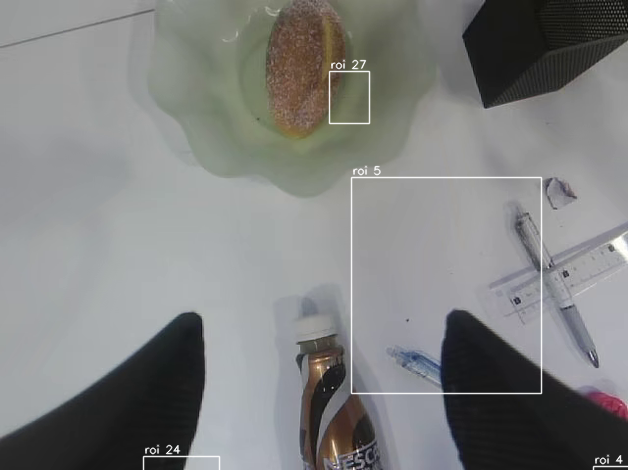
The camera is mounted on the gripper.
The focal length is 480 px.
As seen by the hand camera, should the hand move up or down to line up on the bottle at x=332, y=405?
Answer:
down
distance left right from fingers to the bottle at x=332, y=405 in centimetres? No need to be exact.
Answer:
right 1
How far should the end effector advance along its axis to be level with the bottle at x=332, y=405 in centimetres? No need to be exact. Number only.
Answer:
17
